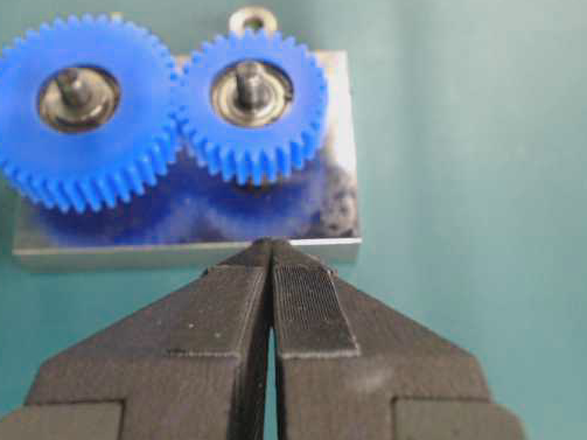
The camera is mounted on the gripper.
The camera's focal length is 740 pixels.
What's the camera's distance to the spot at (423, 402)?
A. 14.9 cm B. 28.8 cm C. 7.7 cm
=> C
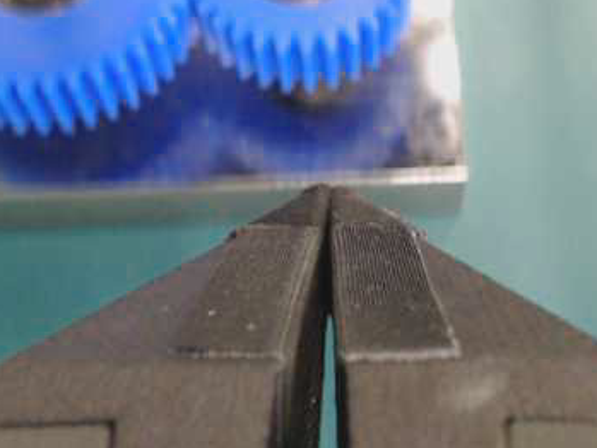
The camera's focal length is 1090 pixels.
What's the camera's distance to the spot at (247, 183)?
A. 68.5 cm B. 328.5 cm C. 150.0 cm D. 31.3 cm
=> D
